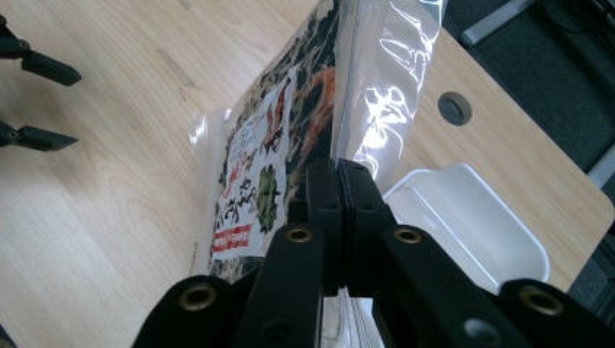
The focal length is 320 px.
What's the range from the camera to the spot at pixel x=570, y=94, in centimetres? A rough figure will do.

Around 125 centimetres.

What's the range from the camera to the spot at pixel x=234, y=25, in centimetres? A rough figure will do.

Around 39 centimetres.

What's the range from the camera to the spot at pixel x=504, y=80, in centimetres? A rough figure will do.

Around 120 centimetres.

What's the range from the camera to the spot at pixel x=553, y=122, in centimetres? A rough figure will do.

Around 120 centimetres.

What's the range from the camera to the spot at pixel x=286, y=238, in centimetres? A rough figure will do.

Around 7 centimetres.

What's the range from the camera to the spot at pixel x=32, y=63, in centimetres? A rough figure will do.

Around 27 centimetres.

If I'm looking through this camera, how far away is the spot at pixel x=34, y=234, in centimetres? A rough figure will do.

Around 29 centimetres.

